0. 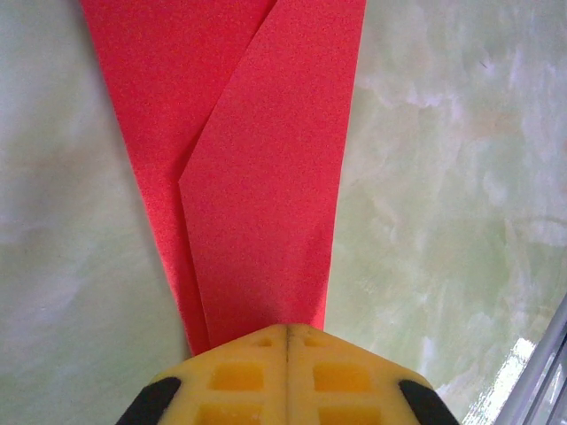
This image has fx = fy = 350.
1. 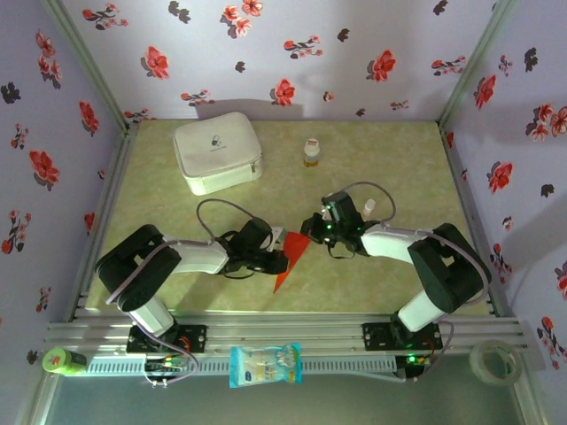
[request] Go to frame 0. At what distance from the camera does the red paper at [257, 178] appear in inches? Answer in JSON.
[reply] {"value_in": 3.4}
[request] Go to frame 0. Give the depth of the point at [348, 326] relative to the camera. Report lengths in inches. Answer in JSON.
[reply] {"value_in": 4.4}
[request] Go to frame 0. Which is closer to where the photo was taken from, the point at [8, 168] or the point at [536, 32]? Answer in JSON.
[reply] {"value": "point at [8, 168]"}
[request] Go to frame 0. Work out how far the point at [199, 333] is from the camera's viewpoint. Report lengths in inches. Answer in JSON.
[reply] {"value_in": 3.2}
